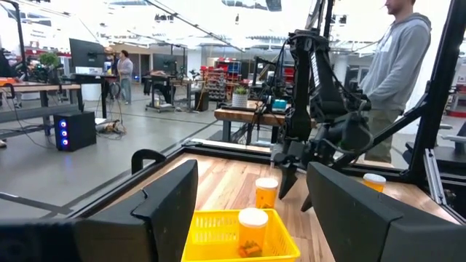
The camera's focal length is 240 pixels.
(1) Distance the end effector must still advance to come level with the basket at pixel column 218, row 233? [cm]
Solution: Approximately 21.9 cm.
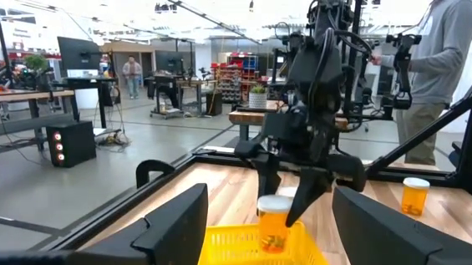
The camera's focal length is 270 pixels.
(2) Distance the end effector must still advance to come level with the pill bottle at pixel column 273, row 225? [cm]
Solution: Approximately 20.3 cm.
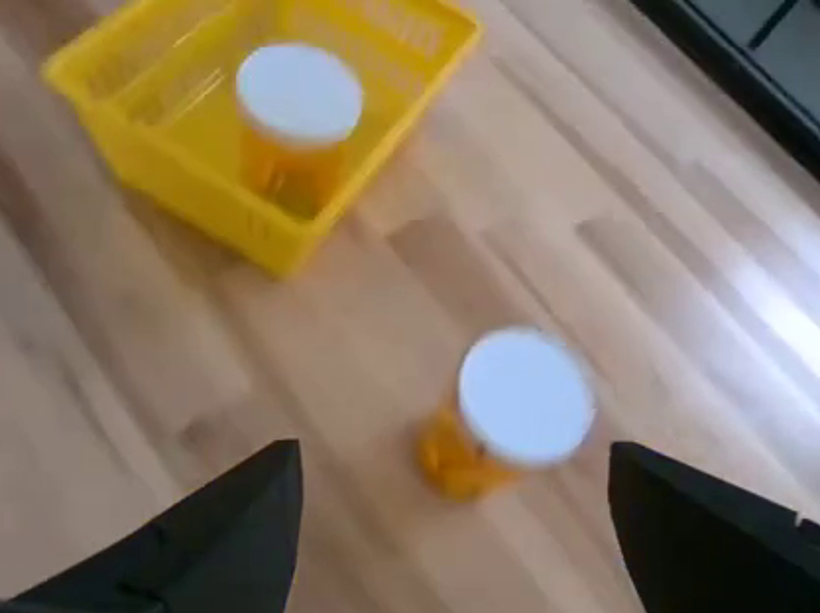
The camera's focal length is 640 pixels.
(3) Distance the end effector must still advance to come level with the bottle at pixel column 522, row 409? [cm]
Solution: Approximately 7.8 cm.
